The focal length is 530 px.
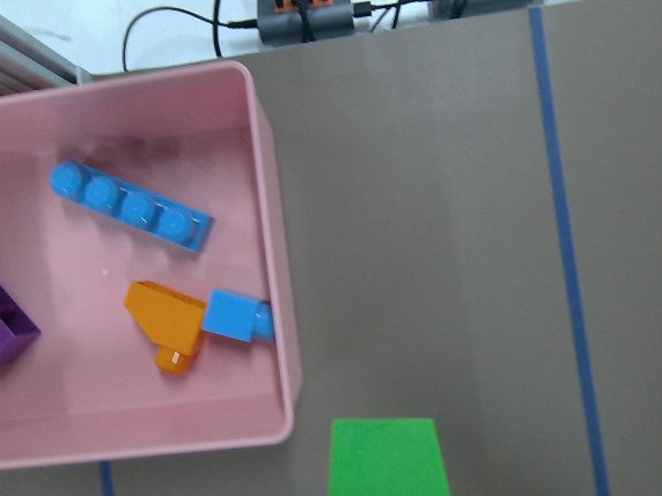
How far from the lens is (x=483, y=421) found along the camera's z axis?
1.358 feet

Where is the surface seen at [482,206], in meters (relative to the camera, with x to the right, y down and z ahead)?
(0.120, -0.033, 0.423)

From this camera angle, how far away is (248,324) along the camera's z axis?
40.7 centimetres

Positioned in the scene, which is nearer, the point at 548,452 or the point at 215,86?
the point at 215,86

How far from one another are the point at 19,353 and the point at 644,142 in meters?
0.54

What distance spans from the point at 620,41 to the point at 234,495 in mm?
476

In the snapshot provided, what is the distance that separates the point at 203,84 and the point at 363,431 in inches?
11.07

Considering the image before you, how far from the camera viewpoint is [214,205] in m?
0.45

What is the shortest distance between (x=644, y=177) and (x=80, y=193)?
1.449 feet

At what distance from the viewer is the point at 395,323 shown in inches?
16.74

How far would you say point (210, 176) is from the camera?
1.471 feet

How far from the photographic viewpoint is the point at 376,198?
1.418 ft

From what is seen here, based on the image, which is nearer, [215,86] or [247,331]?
[215,86]

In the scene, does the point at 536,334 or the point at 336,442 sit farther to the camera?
the point at 536,334

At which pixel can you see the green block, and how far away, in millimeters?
(390,473), 146 millimeters

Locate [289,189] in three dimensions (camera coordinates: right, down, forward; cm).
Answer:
(-3.4, -4.8, 44.1)

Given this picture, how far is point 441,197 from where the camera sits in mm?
427

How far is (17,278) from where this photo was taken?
46.2cm
